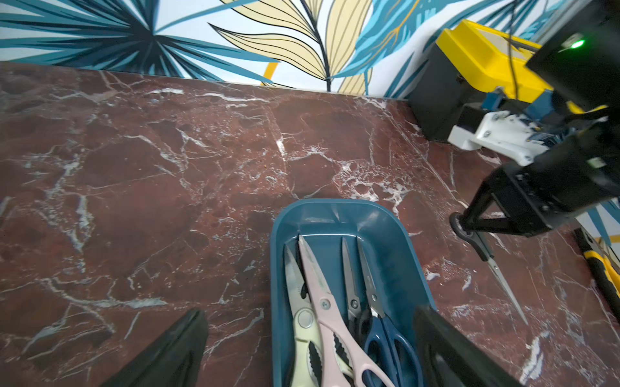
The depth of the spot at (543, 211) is twenty centimetres.
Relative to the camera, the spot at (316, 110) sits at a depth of forty-six centimetres.
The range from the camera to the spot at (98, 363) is nineteen centimetres.
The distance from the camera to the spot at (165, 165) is thirty centimetres.
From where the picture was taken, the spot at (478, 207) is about twenty-six centimetres away.
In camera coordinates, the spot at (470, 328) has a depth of twenty-nine centimetres.
